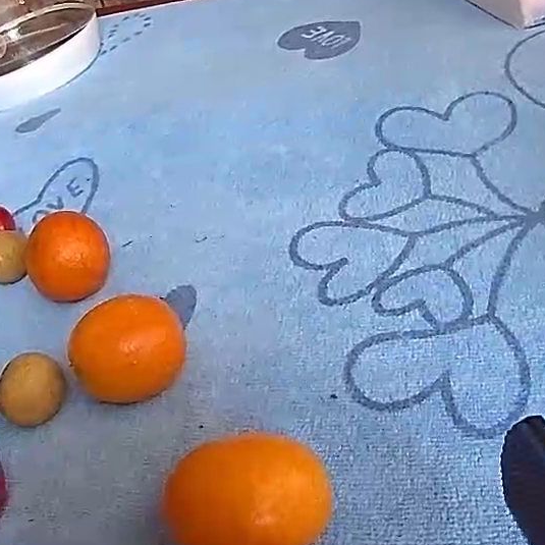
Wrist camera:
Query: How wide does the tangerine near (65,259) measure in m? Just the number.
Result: 0.038
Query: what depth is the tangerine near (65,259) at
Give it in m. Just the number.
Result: 0.257
